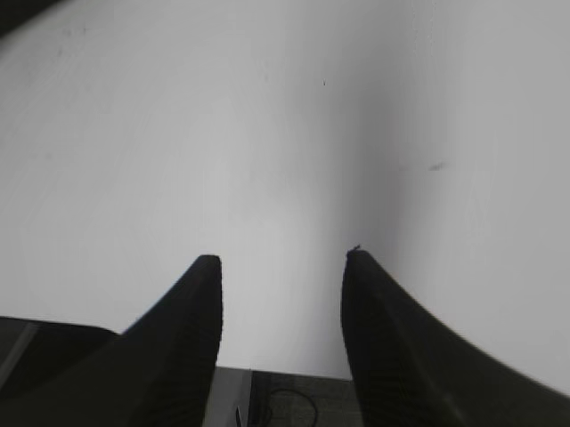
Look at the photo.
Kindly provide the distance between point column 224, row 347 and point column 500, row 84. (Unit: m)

0.302 meters

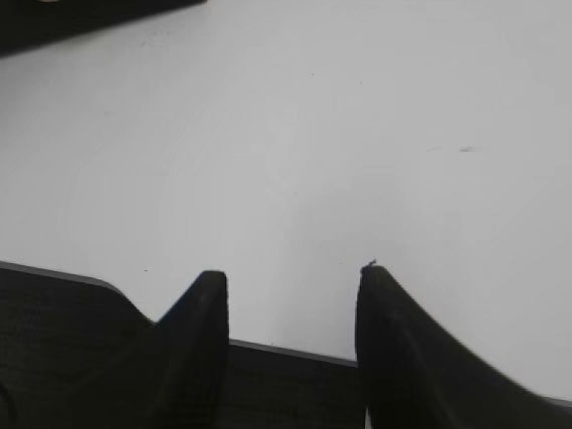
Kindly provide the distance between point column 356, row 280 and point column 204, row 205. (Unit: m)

0.122 meters

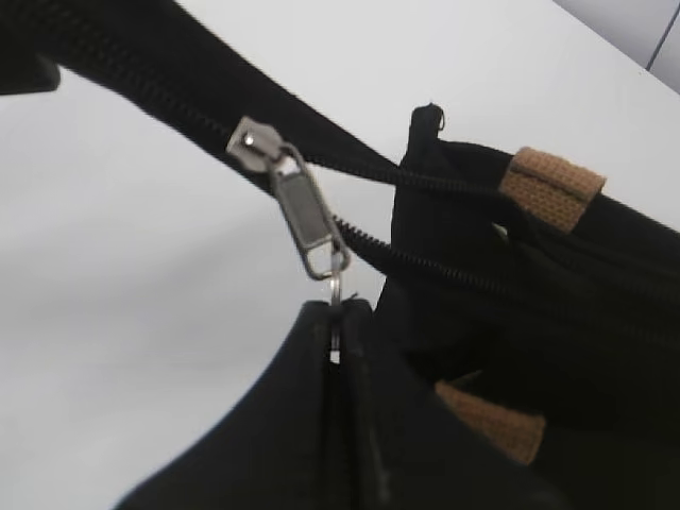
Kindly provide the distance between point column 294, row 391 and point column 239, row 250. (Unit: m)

0.298 meters

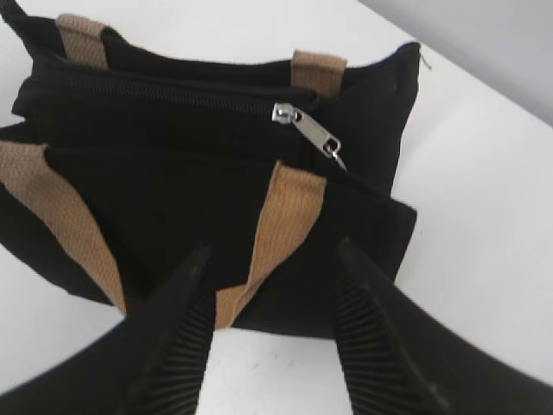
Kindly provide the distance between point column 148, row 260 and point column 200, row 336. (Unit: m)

0.155 meters

